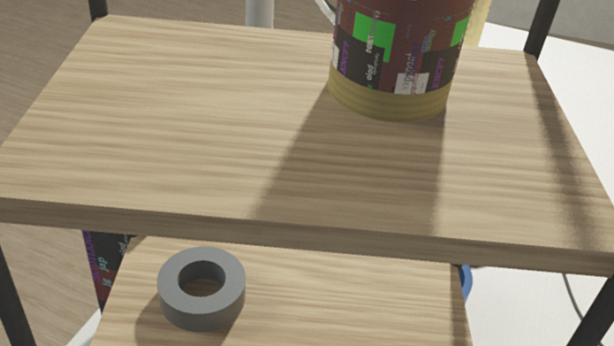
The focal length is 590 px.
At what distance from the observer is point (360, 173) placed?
239 millimetres

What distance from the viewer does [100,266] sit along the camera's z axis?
19.72 inches

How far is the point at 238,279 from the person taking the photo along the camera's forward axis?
0.39 metres

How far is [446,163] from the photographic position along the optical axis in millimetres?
249

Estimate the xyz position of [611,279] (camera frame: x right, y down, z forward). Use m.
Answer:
(0.113, 0.039, 0.223)

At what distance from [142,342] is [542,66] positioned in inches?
38.21

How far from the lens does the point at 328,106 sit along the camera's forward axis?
27.6 centimetres

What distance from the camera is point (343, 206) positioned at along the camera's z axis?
0.730 ft

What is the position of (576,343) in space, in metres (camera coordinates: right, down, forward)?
(0.111, 0.070, 0.245)

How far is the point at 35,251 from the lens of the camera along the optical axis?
1.61 metres

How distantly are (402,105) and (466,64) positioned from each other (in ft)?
0.25

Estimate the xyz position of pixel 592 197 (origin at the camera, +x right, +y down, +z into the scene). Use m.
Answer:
(0.113, 0.010, 0.239)

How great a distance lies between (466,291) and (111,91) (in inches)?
17.69

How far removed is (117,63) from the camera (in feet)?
0.96

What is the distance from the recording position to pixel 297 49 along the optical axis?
0.32m
